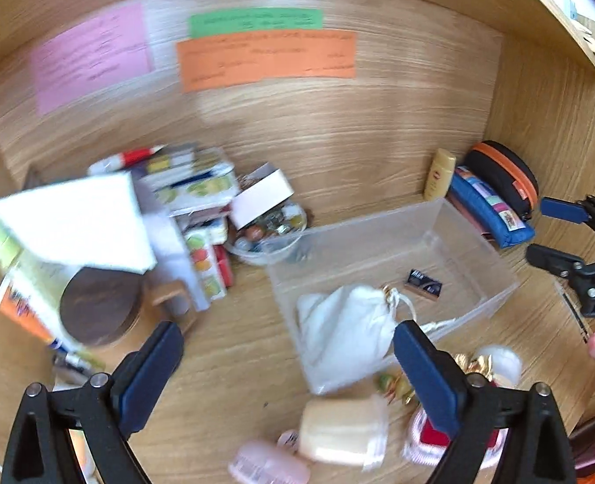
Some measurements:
The point at [147, 320] is at a depth of 19.1 cm.
Of the point at [136, 344] and the point at [201, 194], the one nearer the lens is the point at [136, 344].
When the point at [242, 71] and the point at [362, 450] are compared by camera distance, the farther is the point at [242, 71].
In camera coordinates, the point at [100, 309] has a depth of 16.7 cm.
The real-world distance between the point at [147, 320] and the point at [201, 194] is approximately 12.1 cm.
